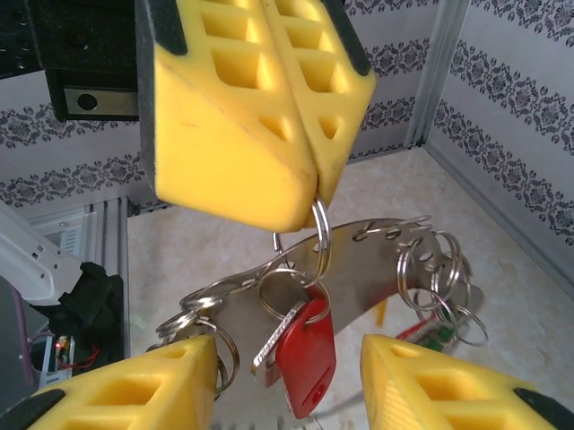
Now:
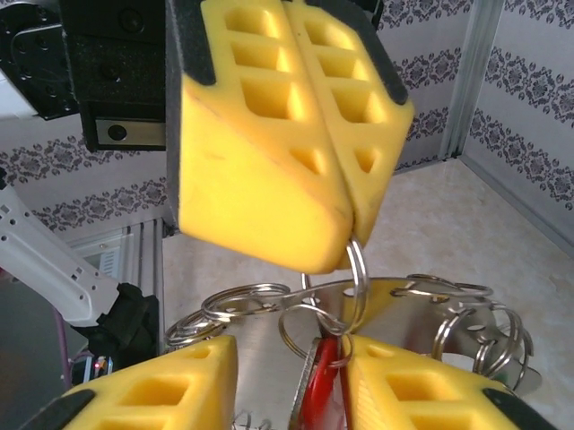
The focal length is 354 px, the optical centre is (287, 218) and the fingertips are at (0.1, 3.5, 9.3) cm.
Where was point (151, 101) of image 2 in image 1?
[121, 70]
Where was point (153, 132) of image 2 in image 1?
[125, 101]
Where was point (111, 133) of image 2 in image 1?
[81, 102]
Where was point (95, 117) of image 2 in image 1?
[63, 86]
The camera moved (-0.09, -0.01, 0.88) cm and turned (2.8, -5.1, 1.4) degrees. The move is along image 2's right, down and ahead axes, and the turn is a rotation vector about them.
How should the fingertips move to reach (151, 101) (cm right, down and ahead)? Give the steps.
Same point in image 1: (121, 70)
Lens distortion: small
Corrected for the turn = (121, 70) rotated by (-2.8, 5.1, -1.4) degrees = (157, 98)
Shift in x = 157 - 151 = 6 px, too small to triangulate
Depth by eye ~ 11.5 cm
Right of the camera = (x - centre x) * depth / focal length = (151 - 287) * 11.5 / 354 = -4.4 cm
Down from the camera = (y - centre y) * depth / focal length = (101 - 218) * 11.5 / 354 = -3.8 cm
From the fingertips = (right, down, depth) - fingertips = (-4.4, -3.8, 11.5) - (0.1, 3.5, 9.3) = (-4.5, -7.3, 2.2) cm
Between the fingers? no
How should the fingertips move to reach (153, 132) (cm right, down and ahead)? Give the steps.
Same point in image 1: (125, 101)
Lens distortion: small
Corrected for the turn = (125, 101) rotated by (-2.8, 5.1, -1.4) degrees = (161, 127)
Shift in x = 161 - 153 = 8 px, too small to triangulate
Depth by eye ~ 12.8 cm
Right of the camera = (x - centre x) * depth / focal length = (153 - 287) * 12.8 / 354 = -4.8 cm
Down from the camera = (y - centre y) * depth / focal length = (132 - 218) * 12.8 / 354 = -3.1 cm
From the fingertips = (right, down, depth) - fingertips = (-4.8, -3.1, 12.8) - (0.1, 3.5, 9.3) = (-4.9, -6.6, 3.5) cm
Between the fingers? no
